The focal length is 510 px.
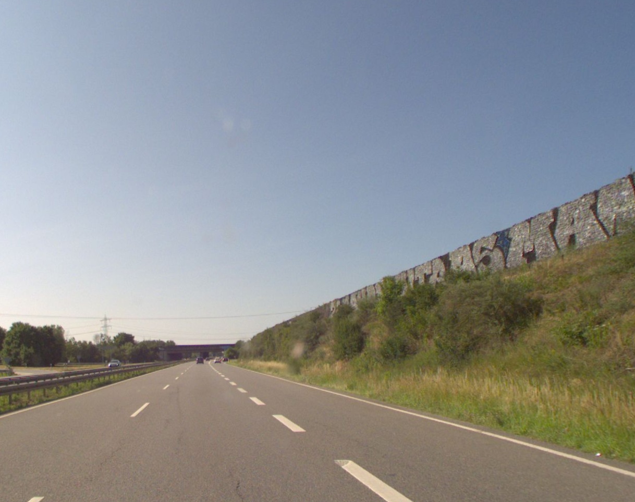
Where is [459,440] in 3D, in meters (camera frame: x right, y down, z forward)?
(2.42, 3.31, 9.32)

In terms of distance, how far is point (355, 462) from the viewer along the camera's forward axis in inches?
277

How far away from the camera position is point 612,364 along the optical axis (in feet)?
47.7

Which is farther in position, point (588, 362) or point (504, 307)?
point (504, 307)

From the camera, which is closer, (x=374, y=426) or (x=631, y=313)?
(x=374, y=426)

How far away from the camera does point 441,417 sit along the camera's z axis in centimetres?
1271

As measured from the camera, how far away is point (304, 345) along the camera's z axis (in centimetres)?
5019

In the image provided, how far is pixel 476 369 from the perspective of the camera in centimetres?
2003

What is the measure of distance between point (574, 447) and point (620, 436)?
2.04 feet

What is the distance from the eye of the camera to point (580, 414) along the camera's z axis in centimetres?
1039

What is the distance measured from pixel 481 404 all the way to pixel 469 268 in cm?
1946

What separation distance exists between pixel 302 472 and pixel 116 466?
259 cm

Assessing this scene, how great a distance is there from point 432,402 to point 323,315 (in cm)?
3989

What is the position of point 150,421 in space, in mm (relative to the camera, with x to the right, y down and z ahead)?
(-3950, 3978, 11202)

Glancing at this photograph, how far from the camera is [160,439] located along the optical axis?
8666mm

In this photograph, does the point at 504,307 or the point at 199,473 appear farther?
the point at 504,307

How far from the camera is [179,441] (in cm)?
838

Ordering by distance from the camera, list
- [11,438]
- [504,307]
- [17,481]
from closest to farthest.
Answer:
[17,481], [11,438], [504,307]

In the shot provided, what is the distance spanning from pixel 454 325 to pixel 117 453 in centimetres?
1727

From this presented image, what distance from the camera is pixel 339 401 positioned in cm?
1701

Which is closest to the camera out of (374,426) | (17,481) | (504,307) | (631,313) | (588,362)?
(17,481)

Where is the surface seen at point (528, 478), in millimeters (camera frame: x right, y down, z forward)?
(2498, 2743, 6538)

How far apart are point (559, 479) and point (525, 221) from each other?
2163 centimetres
